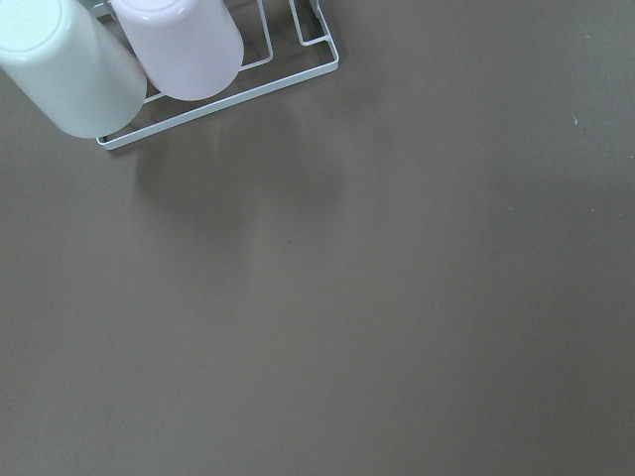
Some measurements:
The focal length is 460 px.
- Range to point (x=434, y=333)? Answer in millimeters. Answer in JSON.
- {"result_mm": 400}
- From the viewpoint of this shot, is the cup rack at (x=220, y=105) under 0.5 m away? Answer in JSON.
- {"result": true}
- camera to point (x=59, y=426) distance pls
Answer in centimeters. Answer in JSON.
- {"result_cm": 38.8}
